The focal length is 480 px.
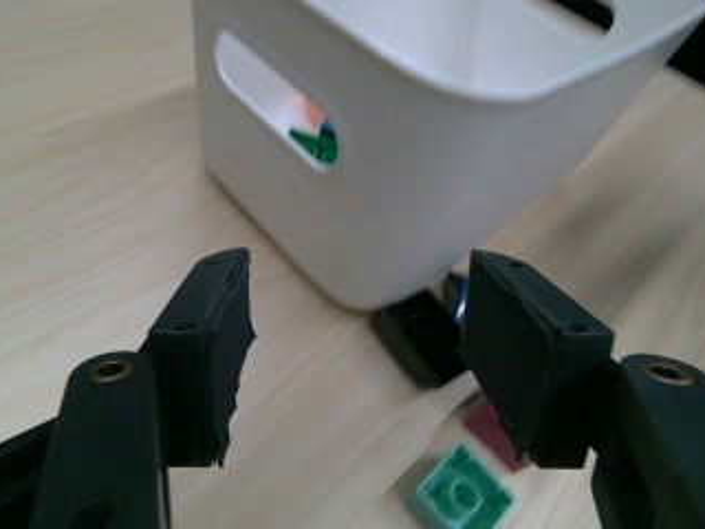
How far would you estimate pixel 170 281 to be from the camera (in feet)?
0.83

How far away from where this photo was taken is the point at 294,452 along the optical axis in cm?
21.5

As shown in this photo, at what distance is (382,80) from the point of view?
0.505 feet

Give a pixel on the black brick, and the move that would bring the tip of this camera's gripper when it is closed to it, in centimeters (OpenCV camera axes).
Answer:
(417, 336), offset (3.0, 2.8, 12.9)

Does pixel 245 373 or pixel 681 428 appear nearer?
pixel 681 428

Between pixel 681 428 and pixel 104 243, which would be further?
pixel 104 243

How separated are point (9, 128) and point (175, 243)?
0.14 metres

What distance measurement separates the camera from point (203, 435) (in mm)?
76

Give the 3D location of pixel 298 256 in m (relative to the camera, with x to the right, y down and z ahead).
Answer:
(-0.030, -0.004, 0.258)

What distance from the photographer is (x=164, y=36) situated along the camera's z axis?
38.3 cm

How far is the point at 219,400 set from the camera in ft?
0.26

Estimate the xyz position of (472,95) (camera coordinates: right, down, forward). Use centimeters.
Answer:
(3.5, -5.0, 14.5)

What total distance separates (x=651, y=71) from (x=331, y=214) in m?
0.18

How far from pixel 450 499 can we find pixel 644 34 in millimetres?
304

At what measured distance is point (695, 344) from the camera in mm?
313

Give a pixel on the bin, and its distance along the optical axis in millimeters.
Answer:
[426,142], 161 millimeters

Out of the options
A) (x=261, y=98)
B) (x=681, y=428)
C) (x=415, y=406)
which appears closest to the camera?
(x=681, y=428)

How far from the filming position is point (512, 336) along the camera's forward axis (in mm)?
87
